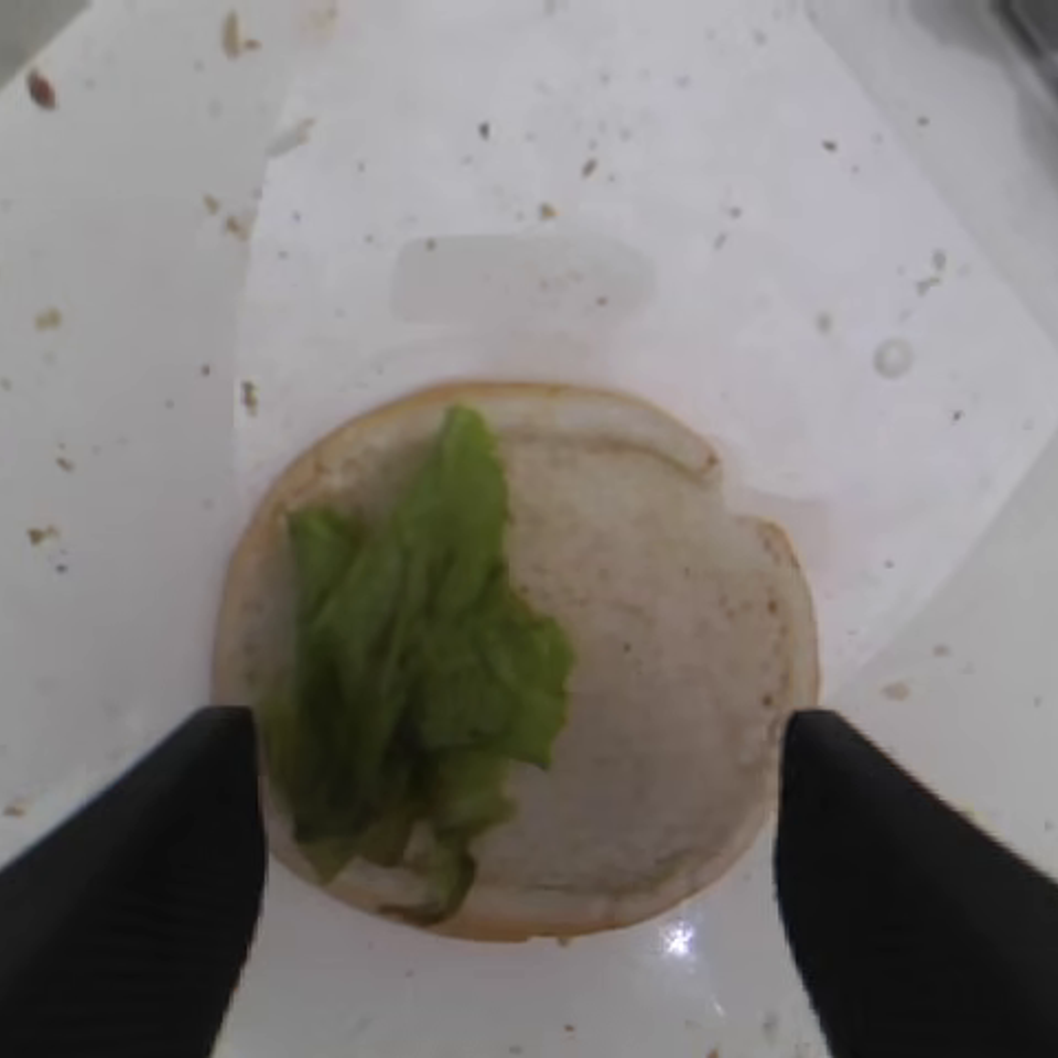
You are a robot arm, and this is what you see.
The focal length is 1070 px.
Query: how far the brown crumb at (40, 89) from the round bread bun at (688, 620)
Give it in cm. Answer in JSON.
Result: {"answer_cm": 13}
